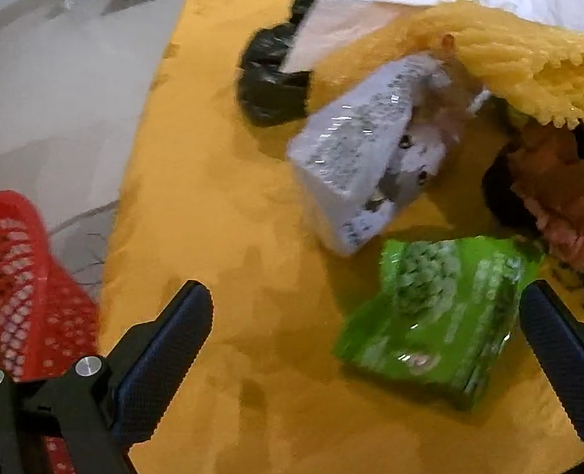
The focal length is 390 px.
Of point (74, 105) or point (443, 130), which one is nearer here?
point (443, 130)

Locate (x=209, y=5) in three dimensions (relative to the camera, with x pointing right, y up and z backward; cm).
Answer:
(-7.5, 18.4, -27.5)

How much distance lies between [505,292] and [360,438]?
0.224 feet

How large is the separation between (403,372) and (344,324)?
0.026m

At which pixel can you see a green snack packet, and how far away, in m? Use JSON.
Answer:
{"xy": [436, 318], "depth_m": 0.114}

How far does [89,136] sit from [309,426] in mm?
930

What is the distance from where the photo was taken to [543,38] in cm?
7.1

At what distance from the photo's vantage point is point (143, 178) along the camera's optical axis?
194mm

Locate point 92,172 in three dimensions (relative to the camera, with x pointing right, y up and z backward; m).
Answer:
(-0.448, 0.125, -0.780)

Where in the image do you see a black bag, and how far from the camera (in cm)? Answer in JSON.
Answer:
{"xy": [269, 75], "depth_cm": 17.3}

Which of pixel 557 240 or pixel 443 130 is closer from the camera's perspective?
pixel 557 240

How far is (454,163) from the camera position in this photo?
6.41 inches

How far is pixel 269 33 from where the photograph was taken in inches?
7.08

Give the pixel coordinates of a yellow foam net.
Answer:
[547, 62]

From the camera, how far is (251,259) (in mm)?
159

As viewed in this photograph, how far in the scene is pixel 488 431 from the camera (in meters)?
0.110

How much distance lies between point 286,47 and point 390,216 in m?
0.100

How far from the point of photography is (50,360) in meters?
0.135

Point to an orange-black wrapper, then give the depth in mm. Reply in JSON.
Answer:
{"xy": [579, 195], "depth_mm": 83}

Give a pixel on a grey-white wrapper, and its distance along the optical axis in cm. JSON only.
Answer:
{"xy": [364, 157], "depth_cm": 11.0}

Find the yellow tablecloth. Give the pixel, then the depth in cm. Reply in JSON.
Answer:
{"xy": [262, 416], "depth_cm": 12.8}

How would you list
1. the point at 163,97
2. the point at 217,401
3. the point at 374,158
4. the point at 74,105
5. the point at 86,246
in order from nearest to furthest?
1. the point at 374,158
2. the point at 217,401
3. the point at 163,97
4. the point at 86,246
5. the point at 74,105

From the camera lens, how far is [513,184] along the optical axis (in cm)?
9.9
